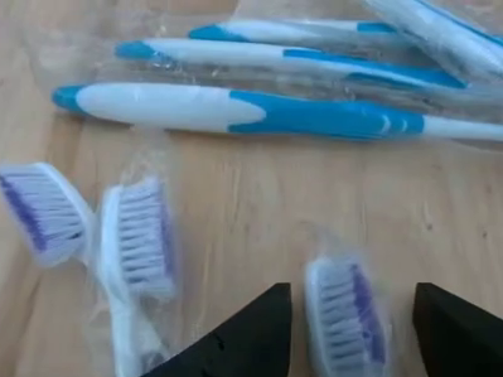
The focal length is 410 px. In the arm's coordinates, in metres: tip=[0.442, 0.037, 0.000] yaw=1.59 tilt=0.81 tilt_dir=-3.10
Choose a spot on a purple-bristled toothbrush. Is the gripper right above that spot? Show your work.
Purple-bristled toothbrush: at (349, 339)
Spot straight below the gripper: (352, 298)
Offset right in the picture ≈ -0.001 m
Offset up in the picture ≈ -0.012 m
Picture right, in the arm's axes = (cos(yaw), sin(yaw)) = (cos(1.59), sin(1.59)) = (-0.019, 1.000)
Picture up, in the arm's axes = (-sin(yaw), cos(yaw)) = (-1.000, -0.019)
Move = offset right * picture right + offset up * picture up = -0.001 * (-0.019, 1.000) + (-0.012) * (-1.000, -0.019) = (0.012, -0.001) m
New position = tip + move = (0.442, 0.037) + (0.012, -0.001) = (0.454, 0.036) m
Length of the move = sqrt(0.012^2 + (-0.001)^2) = 0.012 m
Lined up (within 0.02 m)? 0.012 < 0.02, so yes
